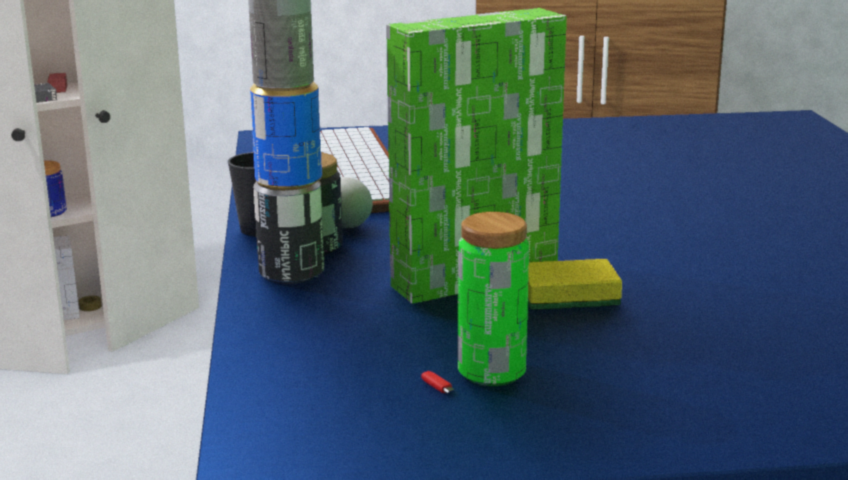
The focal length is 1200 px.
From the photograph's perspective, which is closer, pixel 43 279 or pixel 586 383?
pixel 586 383

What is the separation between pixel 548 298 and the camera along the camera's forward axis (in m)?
1.270

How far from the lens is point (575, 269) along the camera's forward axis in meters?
1.301

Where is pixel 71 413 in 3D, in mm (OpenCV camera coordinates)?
(-724, 357, 2464)

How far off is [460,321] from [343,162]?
0.646 m

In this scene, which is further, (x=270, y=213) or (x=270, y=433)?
(x=270, y=213)

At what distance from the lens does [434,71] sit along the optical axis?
47.67 inches

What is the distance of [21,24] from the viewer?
7.698ft

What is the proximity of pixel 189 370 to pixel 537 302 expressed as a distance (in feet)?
5.007

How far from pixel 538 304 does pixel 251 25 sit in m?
0.421

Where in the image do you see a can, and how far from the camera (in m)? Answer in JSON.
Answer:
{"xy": [289, 233], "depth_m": 1.317}

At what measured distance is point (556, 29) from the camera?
4.141ft

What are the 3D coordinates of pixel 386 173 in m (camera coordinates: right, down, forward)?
(-0.052, -0.092, 1.661)

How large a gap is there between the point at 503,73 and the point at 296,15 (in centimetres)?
22.3

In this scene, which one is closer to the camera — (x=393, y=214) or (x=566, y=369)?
(x=566, y=369)

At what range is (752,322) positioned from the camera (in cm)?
124.1

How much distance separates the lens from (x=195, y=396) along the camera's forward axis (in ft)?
8.294

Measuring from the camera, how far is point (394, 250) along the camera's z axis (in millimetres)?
1307
